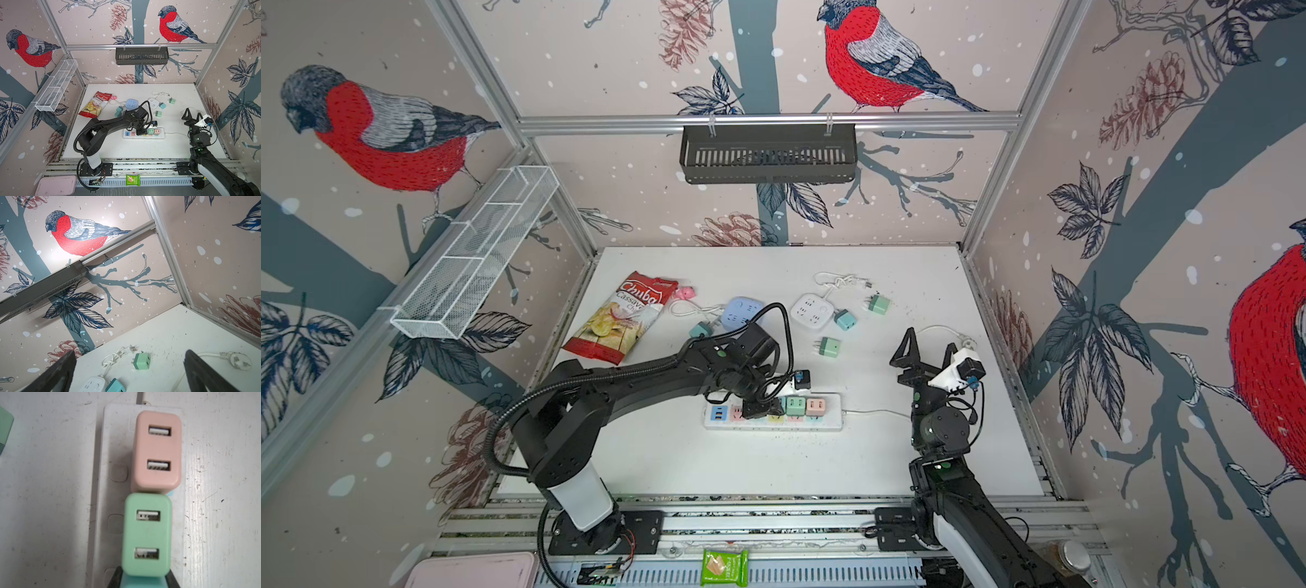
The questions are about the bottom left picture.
**Please check if the pink plug seen at (156, 451)'s width goes beyond 6 centimetres. Reply YES or NO.**
NO

**From this vantage point, how far off is the pink plug seen at (156, 451)? Round it. Write numbers in words.**
Seven centimetres

**So how far away from us is the green plug seen at (146, 534) in this picture? Round it. Write numbers in words.**
Seven centimetres

